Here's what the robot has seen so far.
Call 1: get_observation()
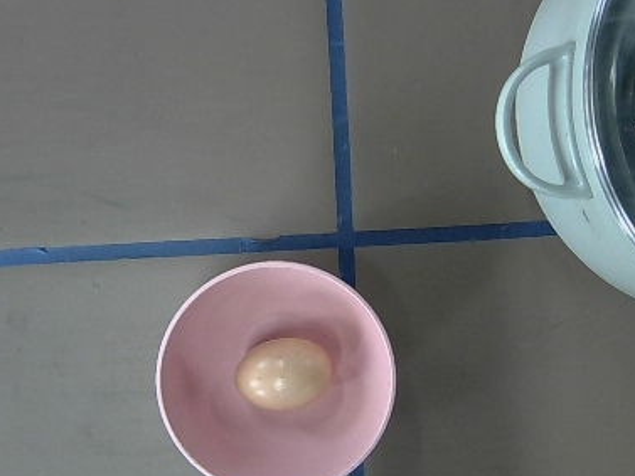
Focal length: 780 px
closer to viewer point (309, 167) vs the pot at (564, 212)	the pot at (564, 212)
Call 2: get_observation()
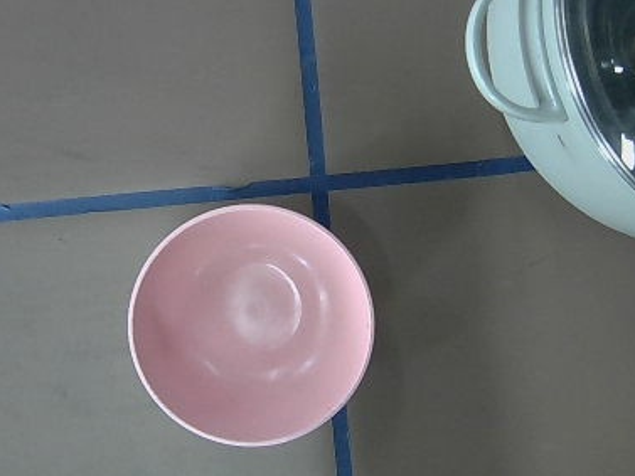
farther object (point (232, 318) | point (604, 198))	point (232, 318)
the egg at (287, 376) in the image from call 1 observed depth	0.472 metres
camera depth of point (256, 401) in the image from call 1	0.472 metres
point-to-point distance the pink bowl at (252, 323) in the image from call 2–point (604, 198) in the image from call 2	0.214 metres
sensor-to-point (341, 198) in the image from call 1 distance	0.483 metres
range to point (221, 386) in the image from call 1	0.481 metres
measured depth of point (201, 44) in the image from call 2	0.462 metres
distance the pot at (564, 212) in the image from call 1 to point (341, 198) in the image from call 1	0.138 metres
